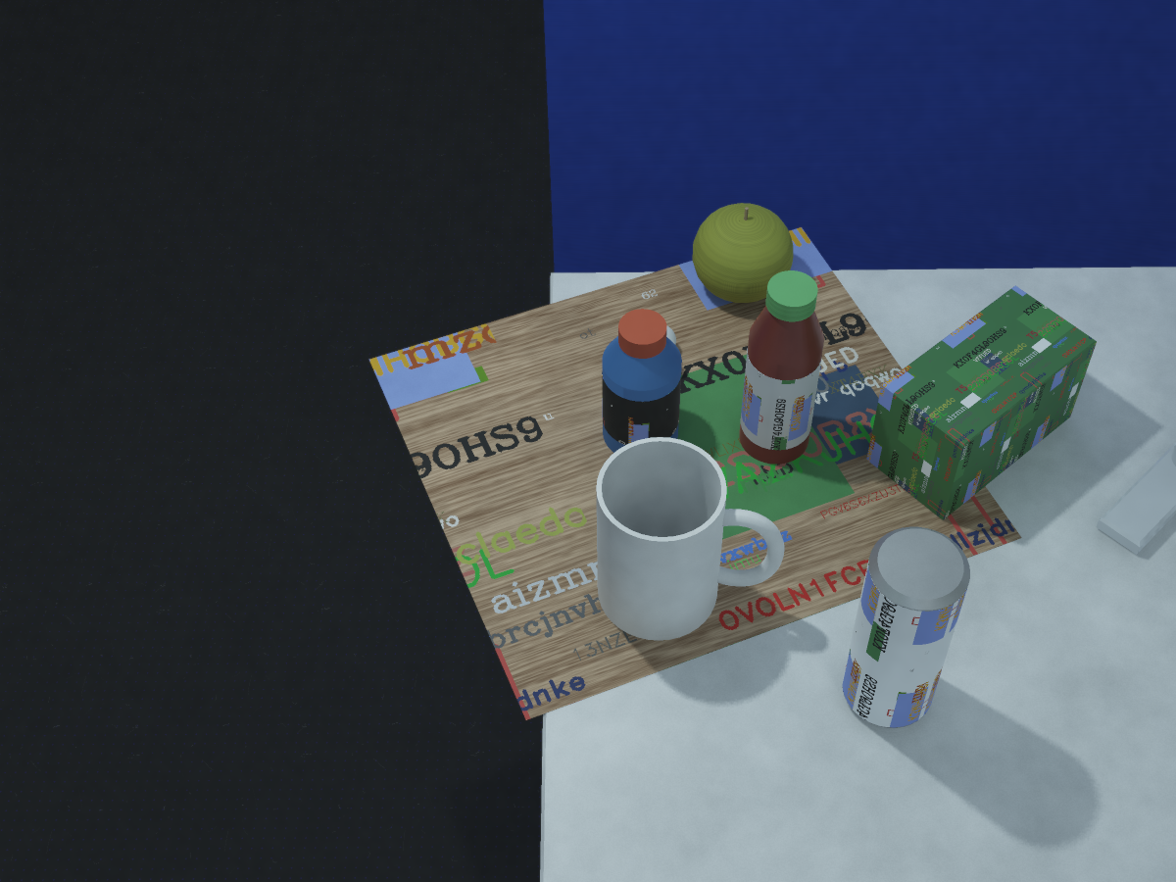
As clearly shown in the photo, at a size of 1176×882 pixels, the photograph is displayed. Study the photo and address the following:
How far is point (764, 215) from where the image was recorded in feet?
3.64

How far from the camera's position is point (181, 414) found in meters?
1.93

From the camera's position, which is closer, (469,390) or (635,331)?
(635,331)

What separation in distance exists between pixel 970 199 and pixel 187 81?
125.9 cm

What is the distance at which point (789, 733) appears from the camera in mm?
931

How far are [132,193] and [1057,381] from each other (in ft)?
4.96

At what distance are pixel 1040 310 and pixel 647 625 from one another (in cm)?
32.9

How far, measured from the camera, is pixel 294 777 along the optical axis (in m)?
1.63

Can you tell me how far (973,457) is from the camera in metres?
0.99

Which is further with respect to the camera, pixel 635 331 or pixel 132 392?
pixel 132 392

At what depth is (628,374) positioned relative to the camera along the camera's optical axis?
3.275 ft

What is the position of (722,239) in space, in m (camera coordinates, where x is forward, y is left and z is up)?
(1.100, -0.092, 0.138)

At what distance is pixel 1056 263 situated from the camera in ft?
5.29

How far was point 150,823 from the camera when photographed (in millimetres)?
1602

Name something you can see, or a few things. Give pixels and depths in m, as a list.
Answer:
- can [904,625]: 0.844 m
- box [978,401]: 0.985 m

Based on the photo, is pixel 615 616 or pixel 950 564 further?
pixel 615 616

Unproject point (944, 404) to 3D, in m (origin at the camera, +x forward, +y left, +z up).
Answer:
(0.984, -0.218, 0.023)

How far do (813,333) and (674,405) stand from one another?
0.351 feet
